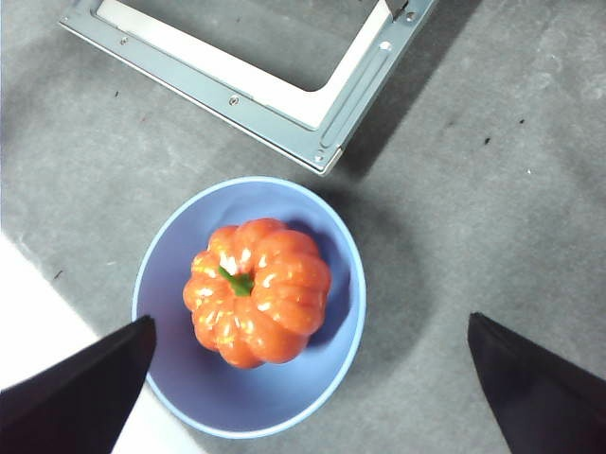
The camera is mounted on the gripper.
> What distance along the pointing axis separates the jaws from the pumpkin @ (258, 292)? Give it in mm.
85 millimeters
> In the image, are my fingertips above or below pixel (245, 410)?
above
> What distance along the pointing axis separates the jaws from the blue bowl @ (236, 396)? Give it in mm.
87 millimeters
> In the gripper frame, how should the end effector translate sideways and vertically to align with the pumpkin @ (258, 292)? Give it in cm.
left 2.7 centimeters, down 3.8 centimeters
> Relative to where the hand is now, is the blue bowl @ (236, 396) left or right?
left
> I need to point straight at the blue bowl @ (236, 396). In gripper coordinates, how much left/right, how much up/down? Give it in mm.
left 43 millimeters, down 106 millimeters
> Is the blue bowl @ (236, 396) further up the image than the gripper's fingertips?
no
